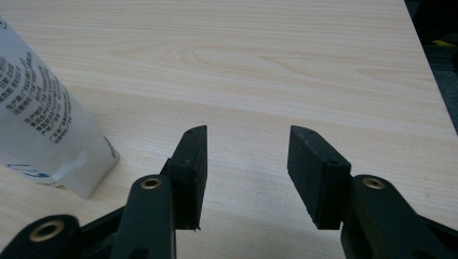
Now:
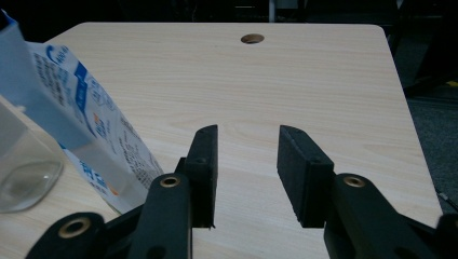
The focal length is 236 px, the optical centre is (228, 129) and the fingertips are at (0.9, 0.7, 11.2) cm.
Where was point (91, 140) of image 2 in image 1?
out of view
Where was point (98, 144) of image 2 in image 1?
out of view
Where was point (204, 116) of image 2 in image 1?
[157, 43]
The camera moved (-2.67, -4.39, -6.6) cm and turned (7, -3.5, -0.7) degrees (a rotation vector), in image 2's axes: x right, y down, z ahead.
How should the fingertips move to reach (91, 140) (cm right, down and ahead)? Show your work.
Match in image 1: out of view, so can't triangulate
Depth by eye ~ 12.3 cm
Right of the camera = (x - centre x) * depth / focal length = (91 - 228) * 12.3 / 236 = -7.1 cm
Down from the camera = (y - centre y) * depth / focal length = (140 - 129) * 12.3 / 236 = 0.6 cm
Offset = (right, down, depth) - fingertips = (-7.1, 0.6, 12.3) - (0.9, 0.7, 11.2) = (-8.0, -0.1, 1.1) cm
Is that point where the fingertips would close? no
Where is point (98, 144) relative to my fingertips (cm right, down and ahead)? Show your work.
Match in image 1: out of view, so can't triangulate
Depth by eye ~ 12.7 cm
Right of the camera = (x - centre x) * depth / focal length = (98 - 228) * 12.7 / 236 = -7.0 cm
Down from the camera = (y - centre y) * depth / focal length = (144 - 129) * 12.7 / 236 = 0.8 cm
Offset = (right, down, depth) - fingertips = (-7.0, 0.8, 12.7) - (0.9, 0.7, 11.2) = (-7.9, 0.1, 1.5) cm
Is that point where the fingertips would close? no
